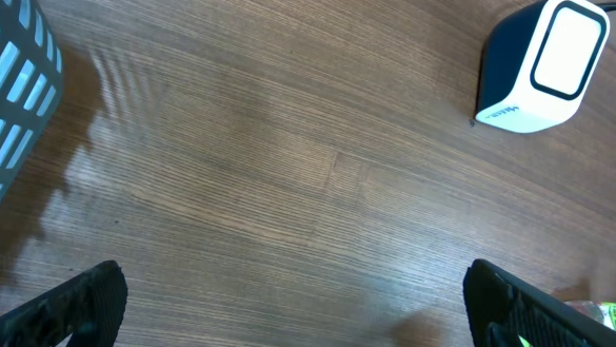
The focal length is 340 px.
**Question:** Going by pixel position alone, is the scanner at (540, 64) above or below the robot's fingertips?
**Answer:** The scanner at (540, 64) appears above the robot's fingertips in the image.

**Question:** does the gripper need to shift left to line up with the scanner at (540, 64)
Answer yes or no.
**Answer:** no

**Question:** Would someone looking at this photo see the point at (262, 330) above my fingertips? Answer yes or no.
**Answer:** No.

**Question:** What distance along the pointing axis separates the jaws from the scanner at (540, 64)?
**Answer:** It's 0.266m.

